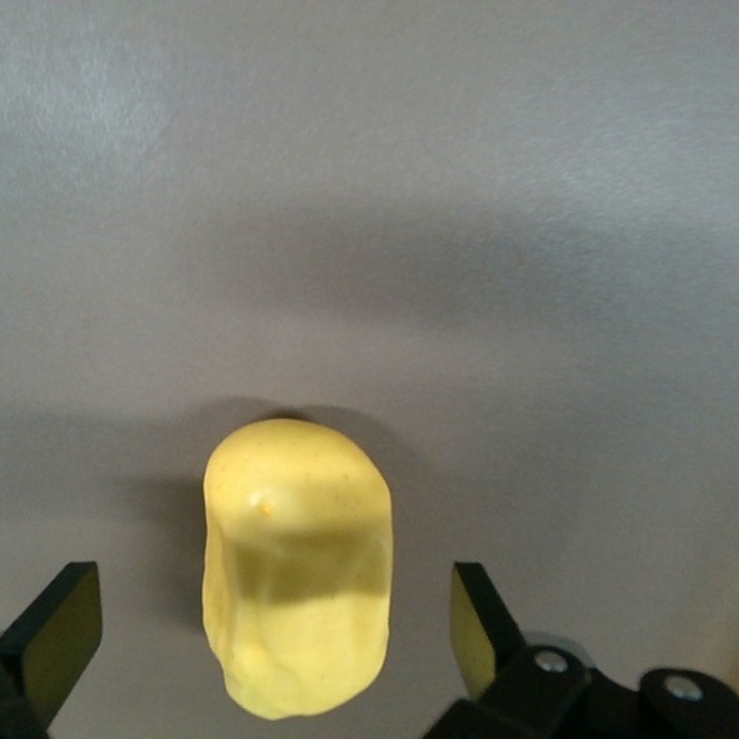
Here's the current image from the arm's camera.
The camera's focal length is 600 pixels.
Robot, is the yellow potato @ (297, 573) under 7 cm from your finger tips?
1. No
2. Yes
2.
